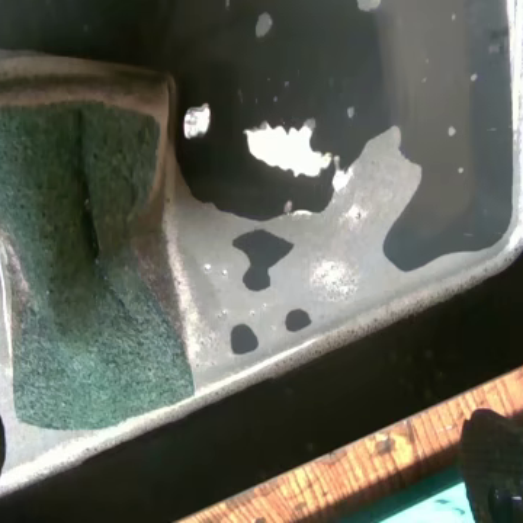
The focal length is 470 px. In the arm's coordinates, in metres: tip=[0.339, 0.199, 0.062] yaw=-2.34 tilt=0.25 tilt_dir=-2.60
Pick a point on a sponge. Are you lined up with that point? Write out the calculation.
Sponge: at (45, 130)
Where the gripper would land: (181, 272)
Offset right in the image ~ -0.029 m
Offset up in the image ~ 0.053 m
Image right, in the arm's axes = (cos(yaw), sin(yaw)) = (cos(-2.34), sin(-2.34)) = (-0.696, -0.718)
Image up, in the arm's axes = (-sin(yaw), cos(yaw)) = (0.718, -0.696)
Move = offset right * image right + offset up * image up = -0.029 * (-0.696, -0.718) + 0.053 * (0.718, -0.696) = (0.058, -0.016) m
Goal = tip + move = (0.339, 0.199) + (0.058, -0.016) = (0.397, 0.183) m
Length of the move = sqrt(0.058**2 + (-0.016)**2) = 0.060 m
Lined up (within 0.02 m)? 0.060 >= 0.02, so no
